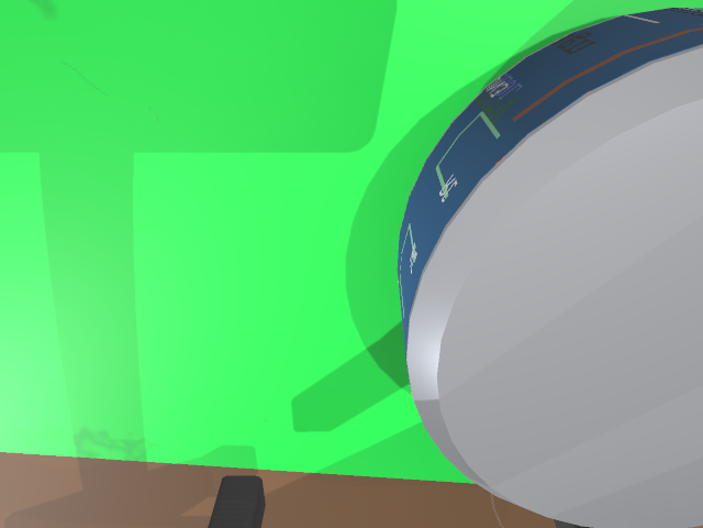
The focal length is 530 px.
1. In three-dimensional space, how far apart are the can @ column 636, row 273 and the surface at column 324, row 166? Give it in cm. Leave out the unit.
5.4
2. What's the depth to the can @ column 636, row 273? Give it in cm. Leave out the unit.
6.5
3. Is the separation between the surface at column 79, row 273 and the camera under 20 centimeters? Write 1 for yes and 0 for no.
1
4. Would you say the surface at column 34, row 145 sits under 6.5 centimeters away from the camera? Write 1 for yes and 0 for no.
0
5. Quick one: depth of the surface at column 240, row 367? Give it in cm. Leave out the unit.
12.0
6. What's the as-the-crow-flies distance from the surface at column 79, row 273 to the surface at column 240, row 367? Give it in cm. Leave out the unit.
3.8
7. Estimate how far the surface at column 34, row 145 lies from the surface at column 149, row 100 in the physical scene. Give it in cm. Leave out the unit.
2.3
